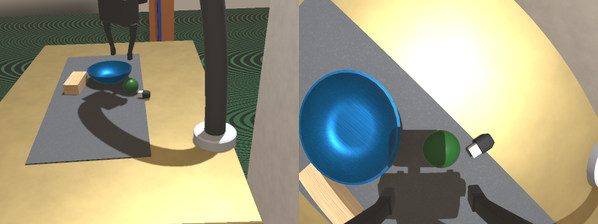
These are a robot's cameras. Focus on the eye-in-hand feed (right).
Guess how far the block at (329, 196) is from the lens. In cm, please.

19.0

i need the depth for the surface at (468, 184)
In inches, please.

9.3

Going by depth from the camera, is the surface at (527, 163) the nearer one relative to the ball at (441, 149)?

no

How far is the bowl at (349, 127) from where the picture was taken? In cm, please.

21.5

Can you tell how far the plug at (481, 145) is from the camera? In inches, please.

8.5

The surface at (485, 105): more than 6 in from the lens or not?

yes

